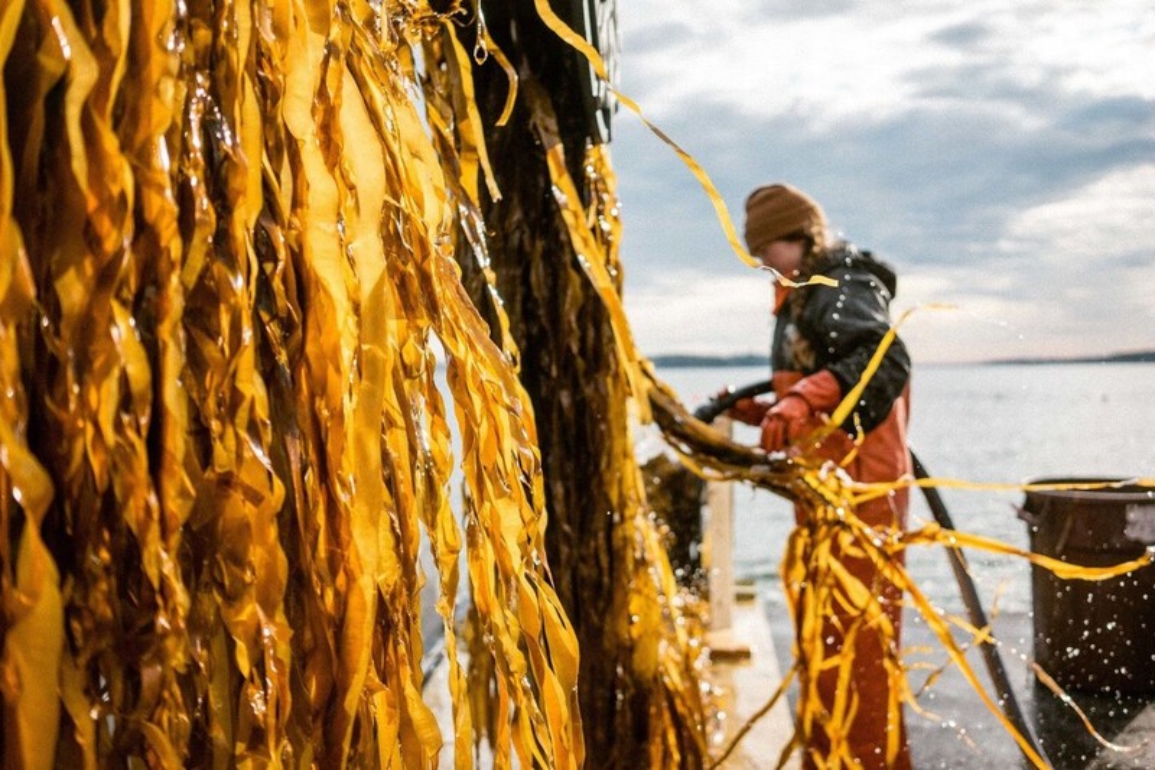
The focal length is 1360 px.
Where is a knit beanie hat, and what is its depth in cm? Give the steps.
Position in the image: (780, 215)
Edges: (747, 224), (819, 205)
Span in the image = √((819 - 747)² + (224 - 205)²) = 74 px
Actual span ≈ 20.7 cm
Distance = focal length · actual span / span in the image = 1360 · 20.7 / 74 = 380.4 cm
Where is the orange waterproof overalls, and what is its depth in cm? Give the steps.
Position in the image: (872, 512)
Edges: (781, 291), (872, 767)
Span in the image = √((872 - 781)² + (767 - 291)²) = 485 px
Actual span ≈ 126.7 cm
Distance = focal length · actual span / span in the image = 1360 · 126.7 / 485 = 355.3 cm
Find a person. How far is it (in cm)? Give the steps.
Position in the image: (813, 396)
Edges: (800, 192), (887, 764)
Span in the image = √((887 - 800)² + (764 - 192)²) = 579 px
Actual span ≈ 152.1 cm
Distance = focal length · actual span / span in the image = 1360 · 152.1 / 579 = 357.3 cm
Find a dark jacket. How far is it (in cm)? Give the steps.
Position in the image: (845, 331)
Edges: (826, 252), (869, 429)
Span in the image = √((869 - 826)² + (429 - 252)²) = 182 px
Actual span ≈ 48.3 cm
Distance = focal length · actual span / span in the image = 1360 · 48.3 / 182 = 360.9 cm
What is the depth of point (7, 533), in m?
1.622
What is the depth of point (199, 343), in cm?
170.7
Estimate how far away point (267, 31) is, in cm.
172.9
